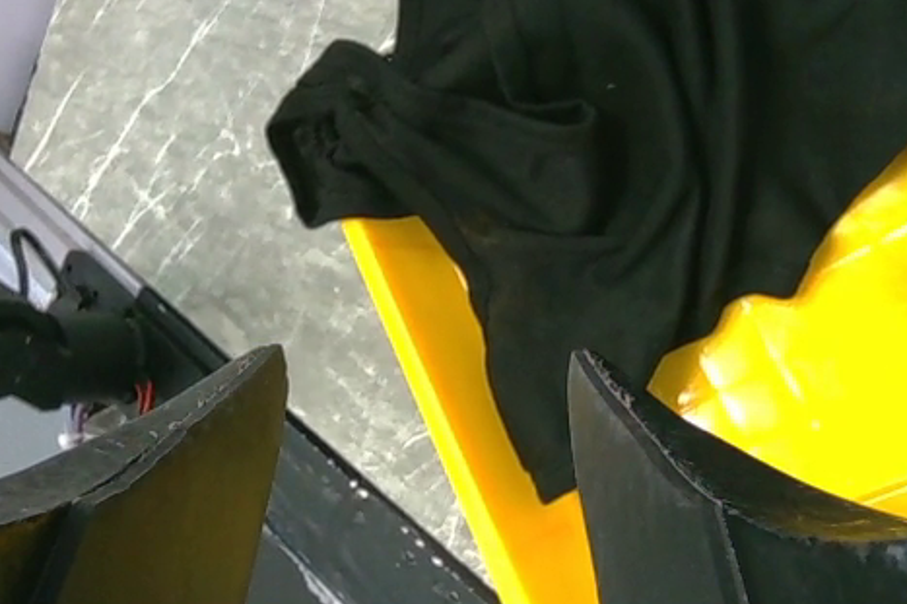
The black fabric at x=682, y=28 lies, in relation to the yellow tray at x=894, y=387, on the left side of it in the image.
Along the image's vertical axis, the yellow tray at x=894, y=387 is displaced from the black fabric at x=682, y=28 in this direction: down.
